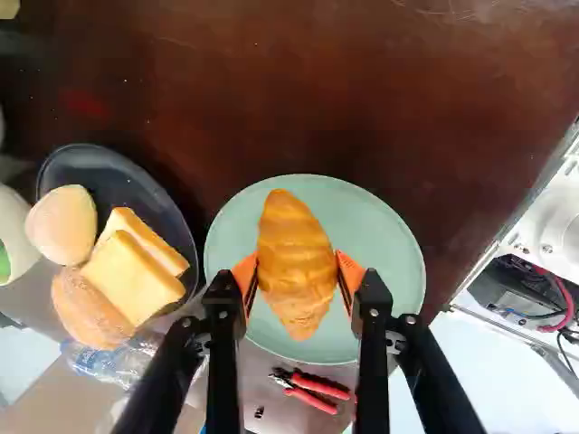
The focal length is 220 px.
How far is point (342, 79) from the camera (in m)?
0.186
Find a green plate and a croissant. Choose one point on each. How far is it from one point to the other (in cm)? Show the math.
Green plate: at (384, 240), depth: about 22.0 cm
Croissant: at (296, 262), depth: about 15.2 cm
Gap in the image plane: about 9.0 cm
Depth gap = 22.0 - 15.2 = 6.8 cm
Total distance = sqrt(gap in the image plane^2 + depth gap^2) = sqrt(9.0^2 + 6.8^2) = 11.3 cm
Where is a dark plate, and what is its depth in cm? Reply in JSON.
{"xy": [167, 203], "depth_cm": 25.4}
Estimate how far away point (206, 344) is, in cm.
11.5
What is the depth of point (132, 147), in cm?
24.6
